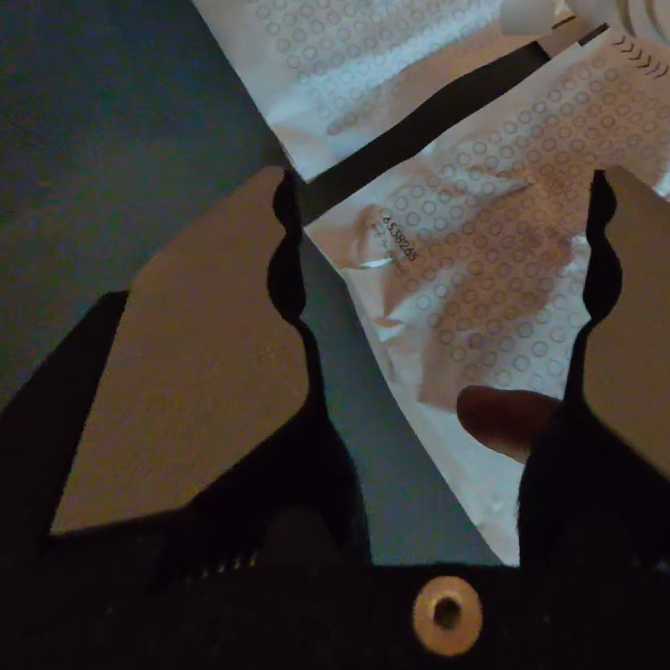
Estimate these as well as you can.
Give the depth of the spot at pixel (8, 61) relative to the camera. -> 30.9cm or so.
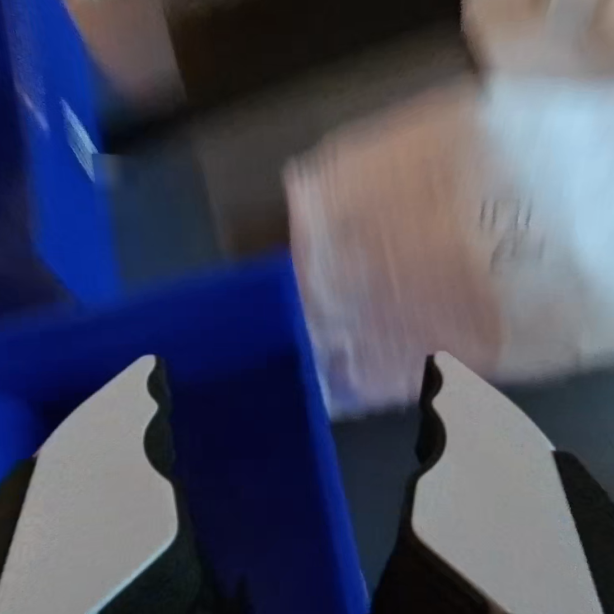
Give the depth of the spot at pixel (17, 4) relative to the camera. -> 30.5cm or so.
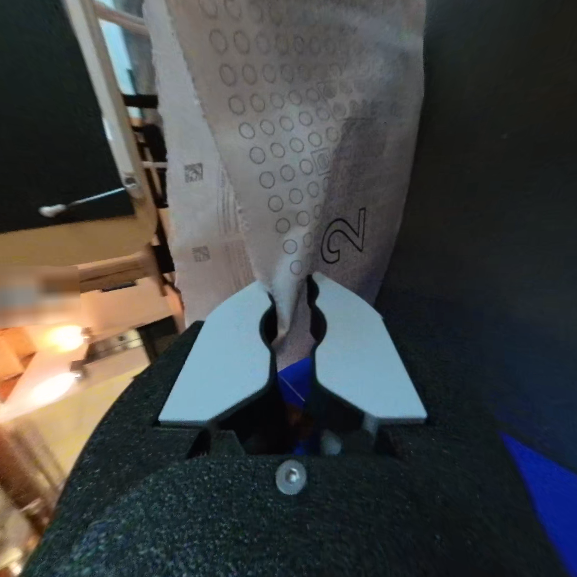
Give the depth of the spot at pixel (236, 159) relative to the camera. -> 9.2cm or so.
